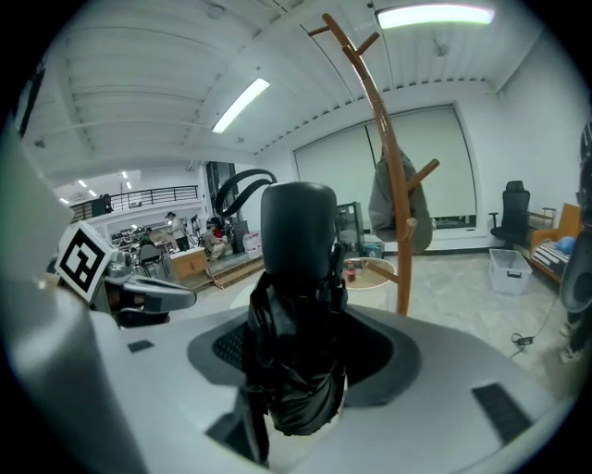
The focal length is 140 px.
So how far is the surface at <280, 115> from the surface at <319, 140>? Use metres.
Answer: 1.03
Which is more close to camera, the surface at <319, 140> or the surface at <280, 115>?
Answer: surface at <280, 115>
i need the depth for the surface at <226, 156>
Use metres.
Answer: 2.97
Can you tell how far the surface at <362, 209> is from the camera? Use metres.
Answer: 2.67
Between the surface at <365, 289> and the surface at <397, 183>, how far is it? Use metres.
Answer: 0.82
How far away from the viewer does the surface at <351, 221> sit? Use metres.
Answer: 2.06
